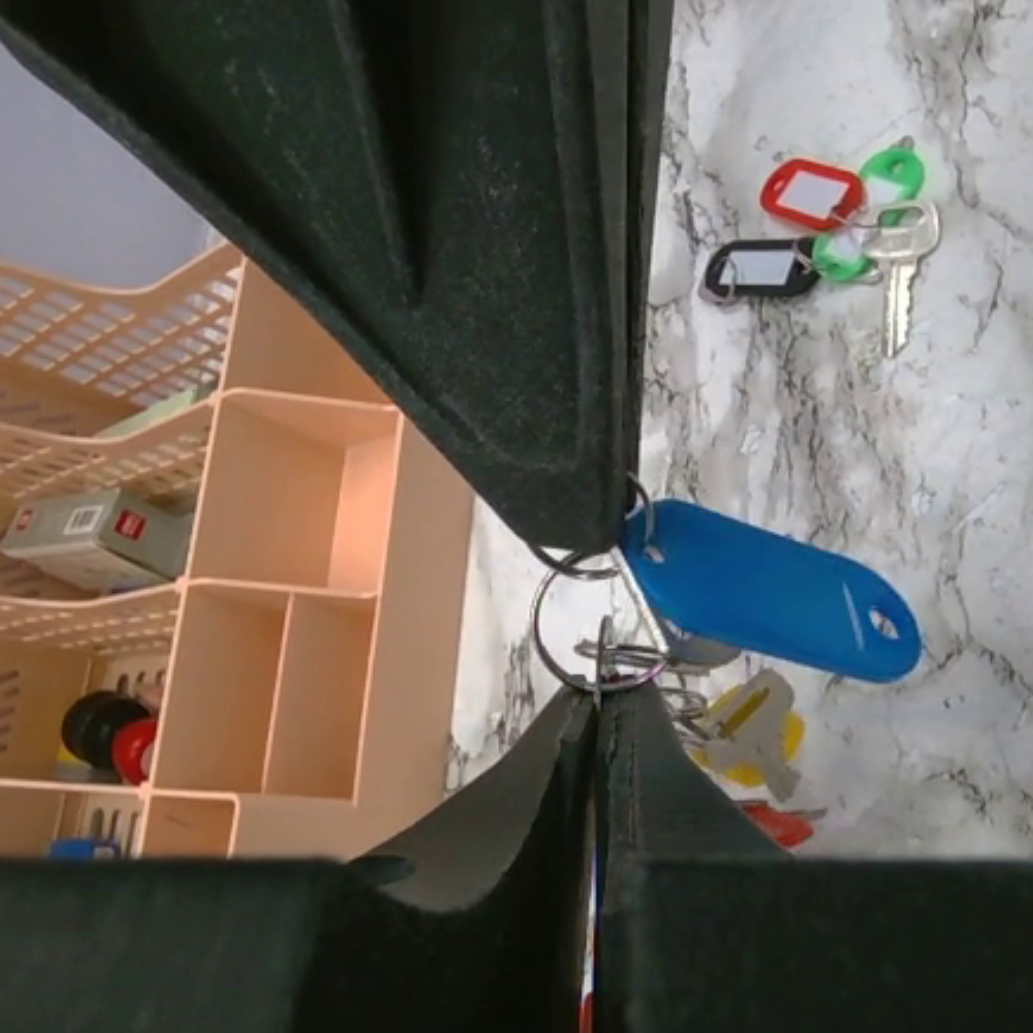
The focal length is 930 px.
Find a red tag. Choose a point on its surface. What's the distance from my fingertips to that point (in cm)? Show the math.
Where the fingertips would meet: at (607, 698), depth ~ 14.9 cm
Red tag: at (815, 195), depth ~ 32.4 cm
Ahead = object depth - fingertip depth = 32.4 - 14.9 = 17.5 cm
Right of the fingertips ~ 6.4 cm
Down from the fingertips ~ -15.3 cm
Straight-line distance = sqrt(ahead**2 + right**2 + down**2) = sqrt(17.5**2 + 6.4**2 + (-15.3)**2) = 24.1 cm
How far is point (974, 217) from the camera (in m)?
0.291
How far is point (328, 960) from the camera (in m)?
0.033
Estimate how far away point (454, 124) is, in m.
0.094
